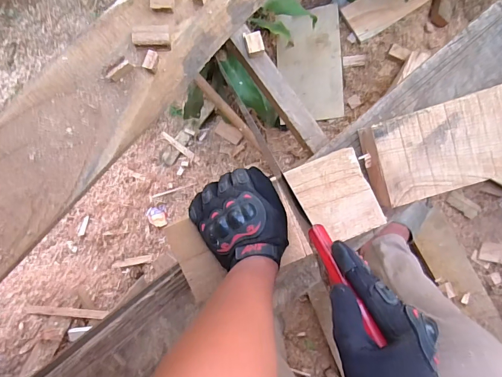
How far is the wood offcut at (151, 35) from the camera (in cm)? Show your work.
Endpoints: (131, 35), (170, 35)
Actual size ≈ 5.8 cm
Apparent size = 170 - 131 = 39 px
Focal length ≈ 360 px
Distance = focal length · actual size / apparent size = 360 · 5.8 / 39 = 53.5 cm
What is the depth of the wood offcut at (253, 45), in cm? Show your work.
Endpoints: (244, 32), (250, 56)
Actual size ≈ 3.9 cm
Apparent size = √((250 - 244)² + (56 - 32)²) = 25 px
Distance = focal length · actual size / apparent size = 360 · 3.9 / 25 = 56.2 cm
